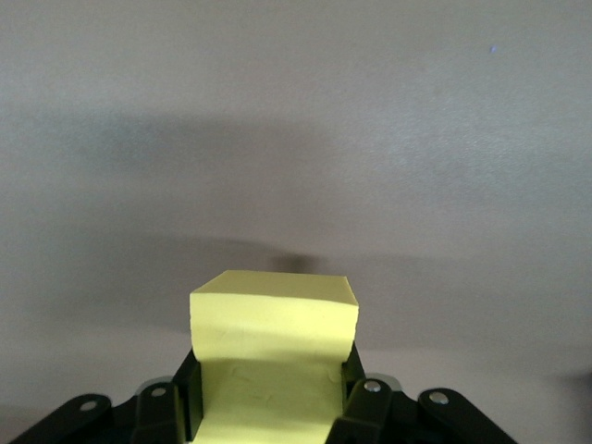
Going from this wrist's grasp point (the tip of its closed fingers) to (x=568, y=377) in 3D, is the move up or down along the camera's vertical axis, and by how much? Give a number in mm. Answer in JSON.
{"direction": "down", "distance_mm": 44}

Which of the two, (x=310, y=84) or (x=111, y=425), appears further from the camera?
(x=310, y=84)

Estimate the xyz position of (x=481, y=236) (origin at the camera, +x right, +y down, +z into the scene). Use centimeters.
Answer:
(11.2, 0.8, 21.8)

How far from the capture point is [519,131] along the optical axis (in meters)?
0.204

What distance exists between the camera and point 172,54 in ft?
0.656

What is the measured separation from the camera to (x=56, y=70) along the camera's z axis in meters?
0.204

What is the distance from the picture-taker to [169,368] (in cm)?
24.3

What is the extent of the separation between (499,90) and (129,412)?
231 millimetres

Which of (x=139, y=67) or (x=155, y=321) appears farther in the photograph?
(x=155, y=321)

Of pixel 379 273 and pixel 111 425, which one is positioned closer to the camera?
pixel 111 425

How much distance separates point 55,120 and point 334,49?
168mm

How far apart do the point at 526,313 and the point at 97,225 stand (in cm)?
27.9

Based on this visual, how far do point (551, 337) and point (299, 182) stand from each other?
0.633 feet

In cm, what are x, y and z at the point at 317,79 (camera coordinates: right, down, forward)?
(1.1, -8.1, 20.1)

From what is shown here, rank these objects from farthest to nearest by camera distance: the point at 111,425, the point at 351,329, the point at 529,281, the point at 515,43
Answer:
the point at 529,281
the point at 515,43
the point at 351,329
the point at 111,425

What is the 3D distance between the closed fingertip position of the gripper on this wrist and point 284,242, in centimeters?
7.5

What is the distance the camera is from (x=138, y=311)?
23.5cm

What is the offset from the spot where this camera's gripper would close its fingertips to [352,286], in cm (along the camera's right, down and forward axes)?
(4.5, -2.0, 6.4)

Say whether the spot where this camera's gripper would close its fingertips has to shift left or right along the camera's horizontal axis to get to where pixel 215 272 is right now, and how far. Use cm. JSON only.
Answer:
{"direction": "left", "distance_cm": 4.2}

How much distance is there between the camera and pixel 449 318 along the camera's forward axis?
9.07 inches

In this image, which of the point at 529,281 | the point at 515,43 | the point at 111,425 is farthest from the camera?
the point at 529,281

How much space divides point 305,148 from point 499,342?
17.8cm

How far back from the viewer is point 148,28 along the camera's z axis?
197 millimetres

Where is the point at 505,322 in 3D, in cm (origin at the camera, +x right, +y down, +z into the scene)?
(13.4, 6.4, 23.0)

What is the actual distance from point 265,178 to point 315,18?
0.304ft

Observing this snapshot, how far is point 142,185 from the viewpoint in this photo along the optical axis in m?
0.217

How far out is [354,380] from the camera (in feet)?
0.397
